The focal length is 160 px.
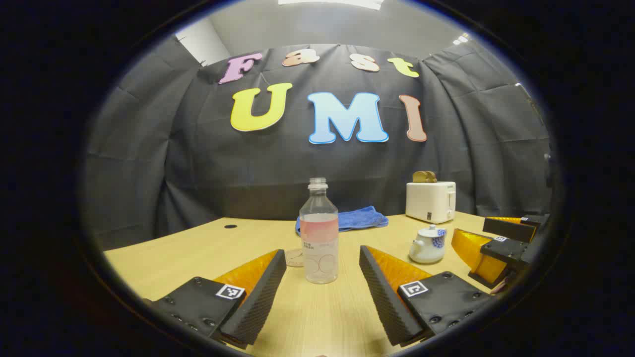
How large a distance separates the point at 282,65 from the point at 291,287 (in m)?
1.181

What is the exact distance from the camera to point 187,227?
2.265 ft

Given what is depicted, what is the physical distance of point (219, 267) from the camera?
261 mm

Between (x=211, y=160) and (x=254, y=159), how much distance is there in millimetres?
267

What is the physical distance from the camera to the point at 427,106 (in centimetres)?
71.7

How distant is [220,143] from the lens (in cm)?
70.8

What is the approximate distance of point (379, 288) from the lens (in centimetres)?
7.8

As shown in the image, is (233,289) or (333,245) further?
(333,245)

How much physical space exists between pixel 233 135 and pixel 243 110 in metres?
0.168

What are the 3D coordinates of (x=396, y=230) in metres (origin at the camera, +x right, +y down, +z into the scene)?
(0.282, 0.201, 0.493)

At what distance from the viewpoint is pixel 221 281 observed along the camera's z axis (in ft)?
0.243

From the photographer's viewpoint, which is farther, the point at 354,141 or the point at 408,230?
the point at 354,141

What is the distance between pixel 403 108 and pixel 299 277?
3.175 ft

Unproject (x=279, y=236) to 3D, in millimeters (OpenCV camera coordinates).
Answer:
(-134, 218, 508)

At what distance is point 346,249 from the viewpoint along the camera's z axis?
38.4 centimetres

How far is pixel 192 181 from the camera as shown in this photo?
2.298 feet

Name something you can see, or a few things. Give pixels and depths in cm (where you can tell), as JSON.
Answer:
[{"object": "desk", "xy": [322, 317]}, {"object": "round coaster", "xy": [294, 257], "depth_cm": 34.0}, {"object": "teapot", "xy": [428, 244], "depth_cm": 24.0}, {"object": "water bottle", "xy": [319, 233]}]

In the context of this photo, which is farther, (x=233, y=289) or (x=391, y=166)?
(x=391, y=166)
